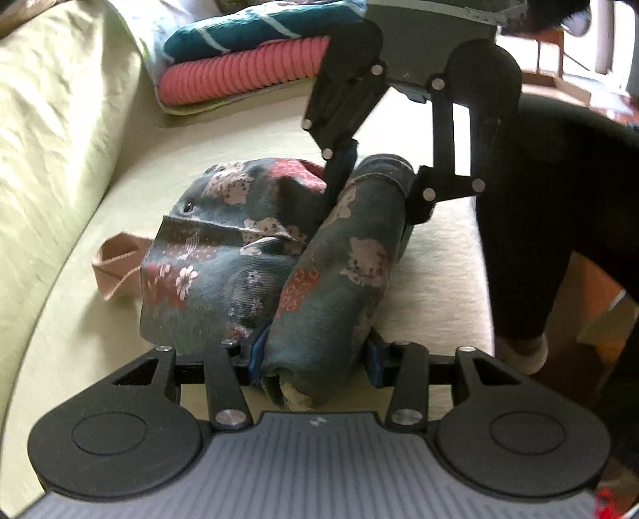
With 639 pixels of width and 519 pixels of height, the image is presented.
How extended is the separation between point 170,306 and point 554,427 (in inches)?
7.39

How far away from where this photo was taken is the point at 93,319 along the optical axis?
0.825 ft

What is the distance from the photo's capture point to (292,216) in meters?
0.18

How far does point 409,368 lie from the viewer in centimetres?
8.6

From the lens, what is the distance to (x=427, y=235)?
219 mm

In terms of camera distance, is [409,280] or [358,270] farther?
[409,280]

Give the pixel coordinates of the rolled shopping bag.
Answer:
(335, 263)

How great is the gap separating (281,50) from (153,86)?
31.4 centimetres

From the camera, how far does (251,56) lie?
0.47 m

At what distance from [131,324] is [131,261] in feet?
0.19

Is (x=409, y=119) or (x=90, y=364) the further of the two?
(x=409, y=119)

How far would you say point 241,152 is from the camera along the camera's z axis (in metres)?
0.35

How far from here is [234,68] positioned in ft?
1.60

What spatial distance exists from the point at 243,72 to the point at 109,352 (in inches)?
20.73

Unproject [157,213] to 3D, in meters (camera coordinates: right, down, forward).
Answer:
(-0.201, -0.059, 0.327)

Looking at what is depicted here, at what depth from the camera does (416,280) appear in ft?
0.65

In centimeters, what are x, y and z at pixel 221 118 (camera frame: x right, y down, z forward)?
(-18.4, -26.1, 48.7)

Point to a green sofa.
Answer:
(60,119)

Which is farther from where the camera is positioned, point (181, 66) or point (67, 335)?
point (181, 66)
